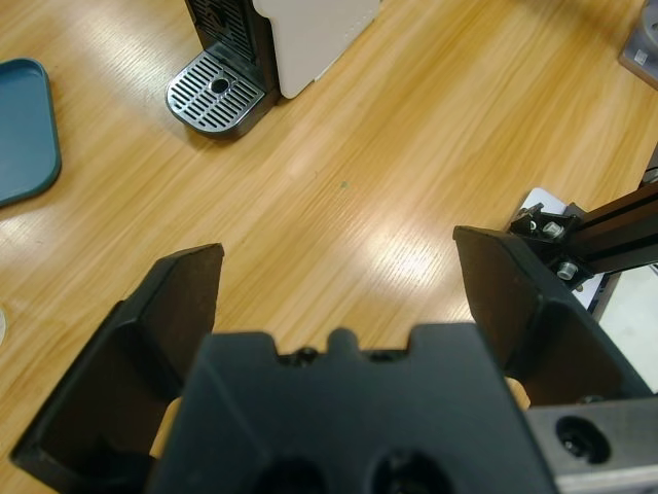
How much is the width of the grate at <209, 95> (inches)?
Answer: Close to 3.2 in.
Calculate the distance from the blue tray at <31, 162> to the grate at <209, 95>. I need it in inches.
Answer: Close to 7.6 in.
